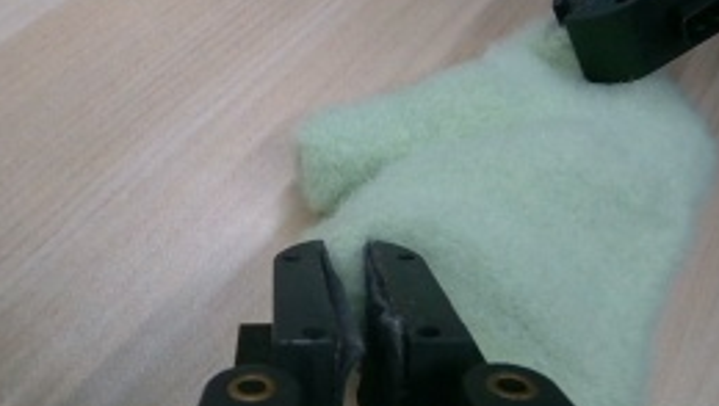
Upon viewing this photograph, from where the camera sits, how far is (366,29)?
0.546 ft

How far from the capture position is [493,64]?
0.13 m

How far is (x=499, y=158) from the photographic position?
106 mm

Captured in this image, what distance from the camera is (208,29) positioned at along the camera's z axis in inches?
6.06

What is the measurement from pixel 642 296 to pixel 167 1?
0.13m

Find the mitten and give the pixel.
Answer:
[540,208]

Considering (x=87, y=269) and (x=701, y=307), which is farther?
(x=701, y=307)

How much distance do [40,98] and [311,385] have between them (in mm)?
103

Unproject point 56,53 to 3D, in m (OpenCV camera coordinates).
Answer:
(-0.072, -0.036, 0.139)

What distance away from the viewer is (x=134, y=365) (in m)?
0.11

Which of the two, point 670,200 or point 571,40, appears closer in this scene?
point 670,200

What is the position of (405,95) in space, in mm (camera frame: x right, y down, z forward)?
(9, -21, 122)

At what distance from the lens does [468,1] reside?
0.594 feet

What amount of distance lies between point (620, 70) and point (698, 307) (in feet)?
0.19

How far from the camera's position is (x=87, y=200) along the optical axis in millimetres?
123

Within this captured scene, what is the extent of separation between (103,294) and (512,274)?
0.08 metres

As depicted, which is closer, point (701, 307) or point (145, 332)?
point (145, 332)

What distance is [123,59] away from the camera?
143mm
